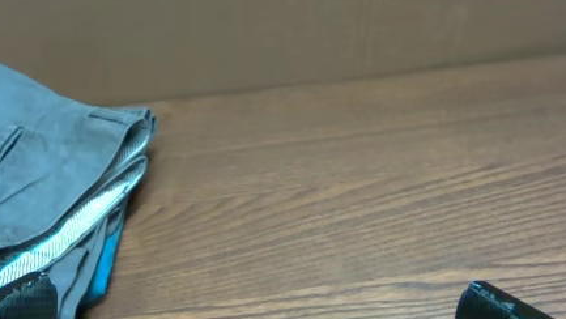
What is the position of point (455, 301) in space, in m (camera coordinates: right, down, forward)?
(0.117, 0.096, 0.297)

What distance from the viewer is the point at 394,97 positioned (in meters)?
0.571

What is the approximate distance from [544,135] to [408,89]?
178mm

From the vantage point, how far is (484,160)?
43.9 cm

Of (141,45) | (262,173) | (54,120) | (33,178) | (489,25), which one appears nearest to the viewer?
(33,178)

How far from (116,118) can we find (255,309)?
0.201 metres

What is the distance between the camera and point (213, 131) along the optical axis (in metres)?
0.520

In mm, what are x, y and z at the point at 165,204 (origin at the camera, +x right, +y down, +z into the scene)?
(-113, 43, 402)

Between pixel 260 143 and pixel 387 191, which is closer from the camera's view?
pixel 387 191

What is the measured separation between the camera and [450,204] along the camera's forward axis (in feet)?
1.255

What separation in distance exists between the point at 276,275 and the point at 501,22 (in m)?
0.527

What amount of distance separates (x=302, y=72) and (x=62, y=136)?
354 mm

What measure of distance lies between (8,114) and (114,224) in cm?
14.8

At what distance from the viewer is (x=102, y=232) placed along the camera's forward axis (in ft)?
1.062

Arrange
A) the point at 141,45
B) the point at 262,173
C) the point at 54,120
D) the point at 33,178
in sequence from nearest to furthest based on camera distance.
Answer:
the point at 33,178 < the point at 54,120 < the point at 262,173 < the point at 141,45

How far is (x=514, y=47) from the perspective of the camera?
654 mm

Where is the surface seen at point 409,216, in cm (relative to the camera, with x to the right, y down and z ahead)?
(10.9, 4.9, 37.3)

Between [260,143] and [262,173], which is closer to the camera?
[262,173]

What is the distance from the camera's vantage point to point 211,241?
1.173 feet

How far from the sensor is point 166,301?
12.01 inches

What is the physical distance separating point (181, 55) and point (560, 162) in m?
0.458

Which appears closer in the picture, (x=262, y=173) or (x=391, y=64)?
(x=262, y=173)

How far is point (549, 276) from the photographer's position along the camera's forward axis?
0.312 meters
